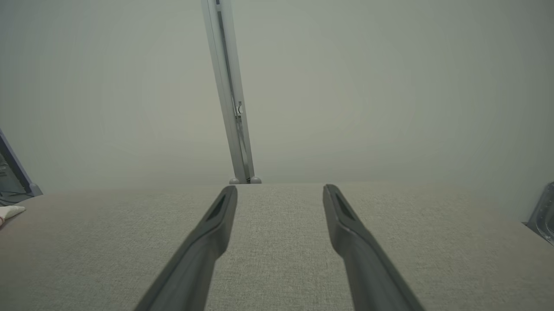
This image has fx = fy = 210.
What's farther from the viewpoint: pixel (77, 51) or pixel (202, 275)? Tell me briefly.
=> Pixel (77, 51) is the more distant one.
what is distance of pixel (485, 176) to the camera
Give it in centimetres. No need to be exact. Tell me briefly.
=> I'd say 64 cm.
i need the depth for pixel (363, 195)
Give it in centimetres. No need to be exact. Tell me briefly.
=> Roughly 38 cm from the viewpoint.
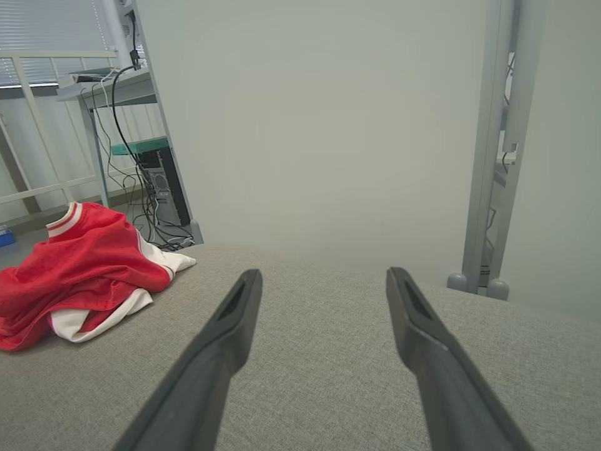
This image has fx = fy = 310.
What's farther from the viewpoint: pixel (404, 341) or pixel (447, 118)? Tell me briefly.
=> Pixel (447, 118) is the more distant one.
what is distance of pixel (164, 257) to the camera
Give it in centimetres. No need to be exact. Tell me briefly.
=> I'd say 49 cm.
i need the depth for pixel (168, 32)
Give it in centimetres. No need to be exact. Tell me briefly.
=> Roughly 89 cm from the viewpoint.
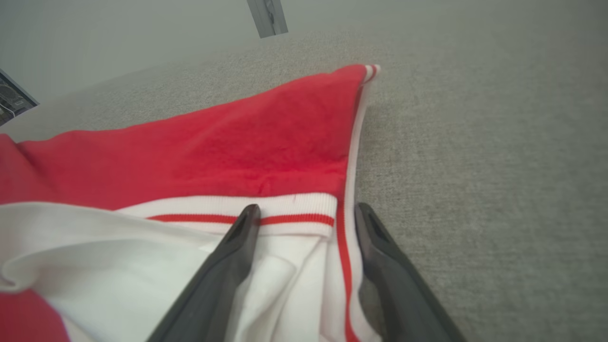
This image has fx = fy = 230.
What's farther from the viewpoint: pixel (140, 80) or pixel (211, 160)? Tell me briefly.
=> Pixel (140, 80) is the more distant one.
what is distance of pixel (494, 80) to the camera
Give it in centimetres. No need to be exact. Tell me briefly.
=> I'd say 13 cm.
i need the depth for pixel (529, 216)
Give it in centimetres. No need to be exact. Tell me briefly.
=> Roughly 8 cm from the viewpoint.
